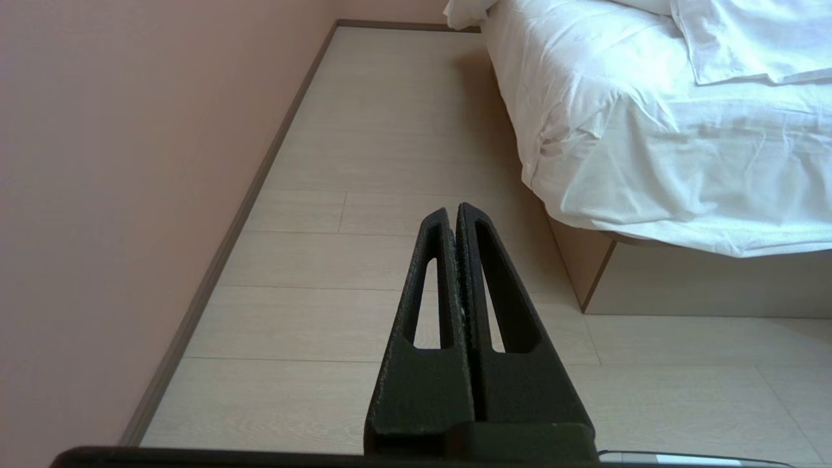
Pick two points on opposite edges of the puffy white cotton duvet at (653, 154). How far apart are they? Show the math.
Actual size: about 36.1 cm
Edge pixels: (638, 236), (677, 28)
Apparent size = sqrt((677 - 638)^2 + (236 - 28)^2) = 212 px
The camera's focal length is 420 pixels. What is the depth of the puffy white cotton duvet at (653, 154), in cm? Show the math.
Depth = focal length * actual size / apparent size = 420 * 36.1 / 212 = 71.5 cm
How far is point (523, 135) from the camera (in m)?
0.837
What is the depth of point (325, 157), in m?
1.432
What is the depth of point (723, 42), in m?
0.632
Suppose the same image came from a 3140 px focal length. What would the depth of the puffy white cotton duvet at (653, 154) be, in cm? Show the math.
Depth = focal length * actual size / apparent size = 3140 * 36.1 / 212 = 534.7 cm
